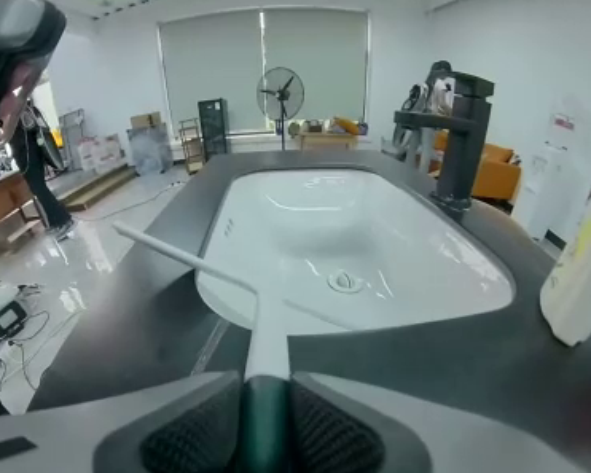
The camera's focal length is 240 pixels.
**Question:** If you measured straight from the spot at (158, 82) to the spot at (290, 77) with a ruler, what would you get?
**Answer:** My estimate is 2.31 m.

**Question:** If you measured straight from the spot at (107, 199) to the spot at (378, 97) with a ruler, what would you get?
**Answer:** My estimate is 4.52 m.

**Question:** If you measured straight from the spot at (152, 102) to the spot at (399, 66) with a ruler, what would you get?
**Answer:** My estimate is 4.26 m.

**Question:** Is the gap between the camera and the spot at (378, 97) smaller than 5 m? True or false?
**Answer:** true

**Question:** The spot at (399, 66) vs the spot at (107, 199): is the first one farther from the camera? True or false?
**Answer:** true

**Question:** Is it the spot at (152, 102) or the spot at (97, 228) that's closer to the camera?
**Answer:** Looks like the spot at (97, 228).

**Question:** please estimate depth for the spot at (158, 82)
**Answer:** Estimated at 3.37 m.

